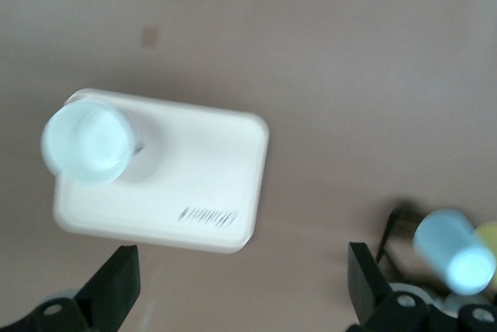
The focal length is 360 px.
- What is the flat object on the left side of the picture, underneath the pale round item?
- A white rectangular tray or board
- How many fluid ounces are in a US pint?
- There are 16 US fluid ounces in a US pint.
- How far are the fingers' ends from the pale cup located at (89,142)?
- 44.9 cm.
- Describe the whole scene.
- A white rectangular board with rounded corners lies on a plain brownish-grey surface, with a pale blue cup at its upper left corner. At the lower right there is a dark rack or holder with a light blue cup and something yellowish beside it. Black gripper fingers show at the bottom of the slightly blurry picture.
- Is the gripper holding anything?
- No, the black gripper fingers are apart with nothing held between them.
